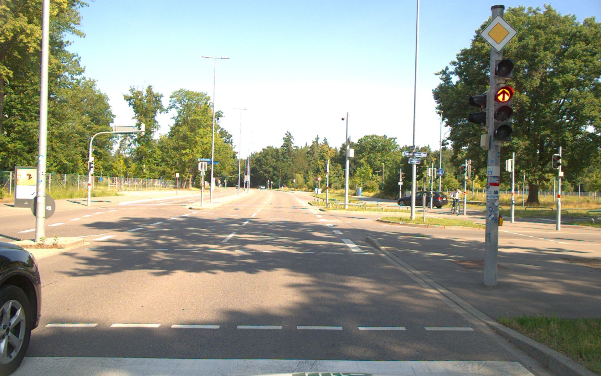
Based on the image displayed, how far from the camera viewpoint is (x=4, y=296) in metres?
3.86

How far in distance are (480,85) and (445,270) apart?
47.9 meters

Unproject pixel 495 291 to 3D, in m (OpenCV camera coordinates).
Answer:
(2.80, 1.50, 7.46)

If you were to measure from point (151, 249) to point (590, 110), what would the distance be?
1802 inches

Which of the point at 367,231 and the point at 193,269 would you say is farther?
the point at 367,231

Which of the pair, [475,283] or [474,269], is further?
[474,269]

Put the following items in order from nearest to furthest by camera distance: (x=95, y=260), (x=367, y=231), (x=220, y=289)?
(x=220, y=289)
(x=95, y=260)
(x=367, y=231)

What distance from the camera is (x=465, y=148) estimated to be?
5133cm

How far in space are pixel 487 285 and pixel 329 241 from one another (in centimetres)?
678

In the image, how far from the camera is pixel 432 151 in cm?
2339

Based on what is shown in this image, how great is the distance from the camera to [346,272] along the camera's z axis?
9302 mm

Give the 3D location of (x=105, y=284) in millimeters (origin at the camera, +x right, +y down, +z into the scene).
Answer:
(-3045, 1447, 7709)

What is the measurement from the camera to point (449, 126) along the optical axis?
55192 mm

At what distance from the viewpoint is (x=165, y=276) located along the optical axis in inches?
332

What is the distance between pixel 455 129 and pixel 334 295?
159 feet

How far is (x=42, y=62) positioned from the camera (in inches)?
473

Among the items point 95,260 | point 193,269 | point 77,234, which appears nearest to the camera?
point 193,269

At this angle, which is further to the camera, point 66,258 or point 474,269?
point 66,258

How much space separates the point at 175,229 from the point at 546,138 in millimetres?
45524

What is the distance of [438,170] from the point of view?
47875 millimetres

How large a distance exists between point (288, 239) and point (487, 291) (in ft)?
26.0

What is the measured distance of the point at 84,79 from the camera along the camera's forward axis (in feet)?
185

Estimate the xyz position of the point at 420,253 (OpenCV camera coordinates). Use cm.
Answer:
(269, 152, 1181)
